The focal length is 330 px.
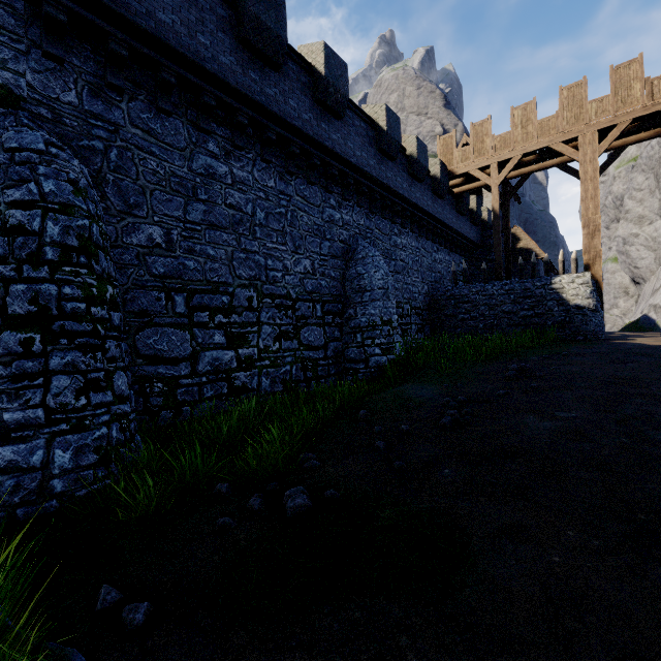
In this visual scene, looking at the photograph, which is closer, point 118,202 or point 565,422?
point 565,422

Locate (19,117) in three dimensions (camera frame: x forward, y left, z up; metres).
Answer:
(5.65, 5.32, 3.65)

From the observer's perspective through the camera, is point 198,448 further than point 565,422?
No

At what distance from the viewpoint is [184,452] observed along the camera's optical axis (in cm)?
625

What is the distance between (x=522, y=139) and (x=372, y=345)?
14118 mm

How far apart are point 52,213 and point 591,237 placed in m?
19.5

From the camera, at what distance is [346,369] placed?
1245 cm

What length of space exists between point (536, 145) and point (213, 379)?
18918 mm

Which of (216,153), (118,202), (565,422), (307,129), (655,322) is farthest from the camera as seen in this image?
(655,322)

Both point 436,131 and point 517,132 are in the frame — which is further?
point 436,131

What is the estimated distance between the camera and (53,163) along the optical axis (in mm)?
5344

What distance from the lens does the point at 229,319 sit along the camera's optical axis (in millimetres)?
8914

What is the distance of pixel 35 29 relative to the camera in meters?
5.96

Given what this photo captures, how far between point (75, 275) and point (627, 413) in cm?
977

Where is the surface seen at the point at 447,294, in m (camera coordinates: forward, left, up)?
(18.84, -6.68, 2.03)

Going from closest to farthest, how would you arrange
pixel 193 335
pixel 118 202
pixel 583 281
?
pixel 118 202 < pixel 193 335 < pixel 583 281

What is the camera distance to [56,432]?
4.67 metres

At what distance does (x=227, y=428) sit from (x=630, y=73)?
845 inches

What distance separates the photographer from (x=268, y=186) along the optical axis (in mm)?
10086

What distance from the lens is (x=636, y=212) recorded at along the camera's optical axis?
146ft

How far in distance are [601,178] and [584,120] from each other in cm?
6491

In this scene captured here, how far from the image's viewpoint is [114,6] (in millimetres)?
6453

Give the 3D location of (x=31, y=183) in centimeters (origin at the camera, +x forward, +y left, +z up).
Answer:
(496, 449, 221)
